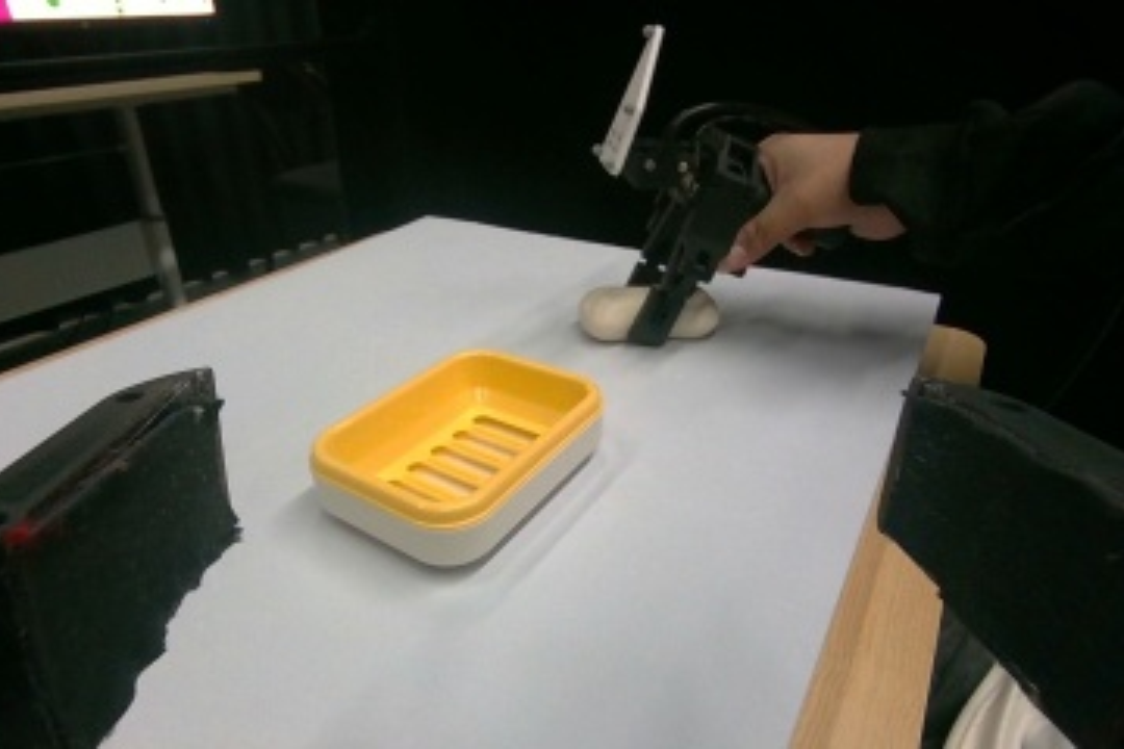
Farther one, the dish at (x=460, y=447) or the soap at (x=601, y=313)? Tell me briefly.

Looks like the soap.

the dish at (x=460, y=447), width
(Unit: centimeters) Tell me briefly.

About 13.6 centimetres across.

